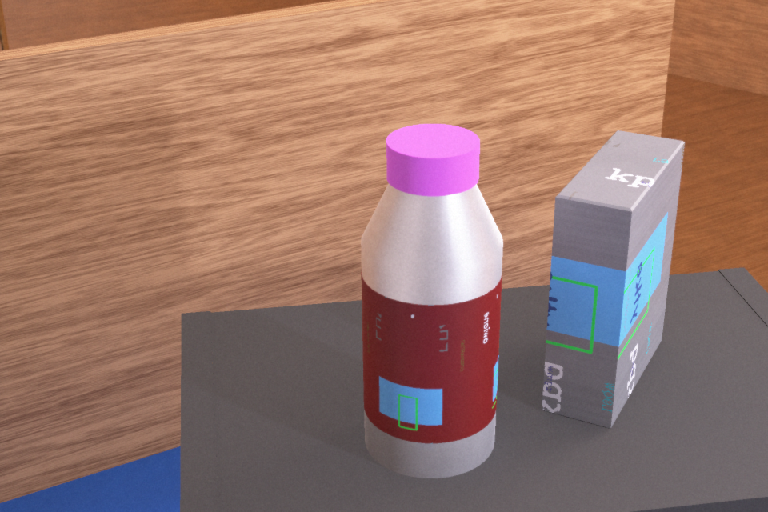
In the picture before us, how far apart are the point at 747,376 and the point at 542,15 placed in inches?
19.63

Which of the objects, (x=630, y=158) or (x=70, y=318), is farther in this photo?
(x=70, y=318)

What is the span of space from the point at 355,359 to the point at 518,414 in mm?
74

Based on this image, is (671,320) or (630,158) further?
(671,320)

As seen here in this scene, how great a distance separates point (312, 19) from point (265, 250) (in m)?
0.174

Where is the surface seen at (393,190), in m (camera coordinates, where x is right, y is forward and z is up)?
(0.003, 0.375, 0.021)

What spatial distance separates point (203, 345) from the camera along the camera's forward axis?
19.08 inches

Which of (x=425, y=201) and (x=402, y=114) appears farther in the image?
(x=402, y=114)

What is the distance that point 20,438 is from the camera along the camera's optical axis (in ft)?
2.696

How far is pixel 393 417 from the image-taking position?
39.8 centimetres

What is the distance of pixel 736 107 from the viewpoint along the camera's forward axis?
11.120 feet

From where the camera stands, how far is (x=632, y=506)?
1.283 ft

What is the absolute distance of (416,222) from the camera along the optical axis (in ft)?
1.209

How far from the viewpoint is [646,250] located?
0.422m

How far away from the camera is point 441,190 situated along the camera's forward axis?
0.365 metres

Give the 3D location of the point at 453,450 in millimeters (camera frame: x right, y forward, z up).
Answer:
(24, 401, -67)

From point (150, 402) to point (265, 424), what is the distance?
451mm

